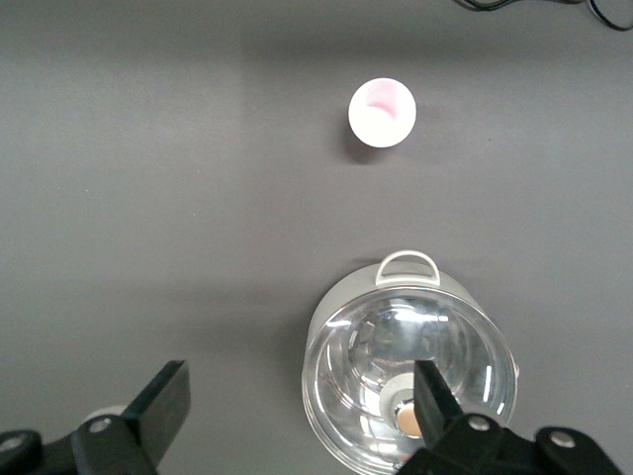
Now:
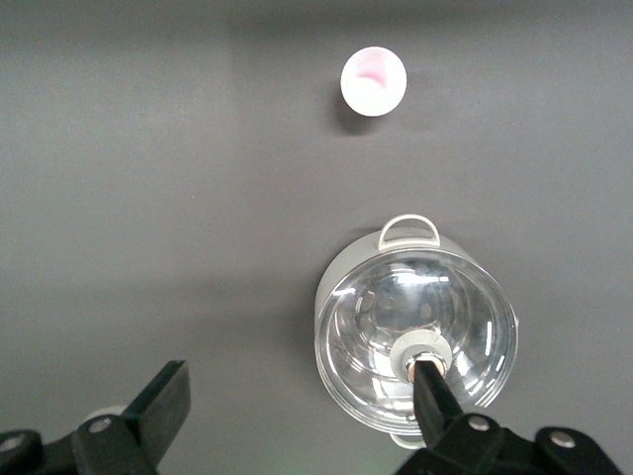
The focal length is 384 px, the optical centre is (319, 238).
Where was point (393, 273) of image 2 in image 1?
[392, 308]
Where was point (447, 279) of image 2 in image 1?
[446, 320]
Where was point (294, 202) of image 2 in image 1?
[295, 227]
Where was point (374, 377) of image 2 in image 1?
[363, 415]
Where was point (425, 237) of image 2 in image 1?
[426, 275]
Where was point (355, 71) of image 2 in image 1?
[365, 100]
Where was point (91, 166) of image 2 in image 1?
[95, 176]
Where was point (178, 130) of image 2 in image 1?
[184, 146]
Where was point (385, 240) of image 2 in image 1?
[383, 275]
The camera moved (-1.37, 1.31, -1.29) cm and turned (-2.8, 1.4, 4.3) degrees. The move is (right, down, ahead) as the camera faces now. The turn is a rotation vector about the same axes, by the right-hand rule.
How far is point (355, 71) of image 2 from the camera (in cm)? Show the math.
In image 1: (365, 100)
Lens distortion: small
Without the rotation = (365, 100) rotated by (2.8, -1.4, -4.3) degrees = (345, 76)
Shift in x = 345 − 355 = -10 px
Pixels from centre = 345 − 319 = 26 px
Depth = (focal length × move right − pixels from centre × move ahead) ÷ shift = (384 × (-1.37) − 26 × (-1.29)) ÷ (-10) = (-526.08 − (-33.54)) ÷ (-10) = -492.54 ÷ (-10) = 49.3 cm
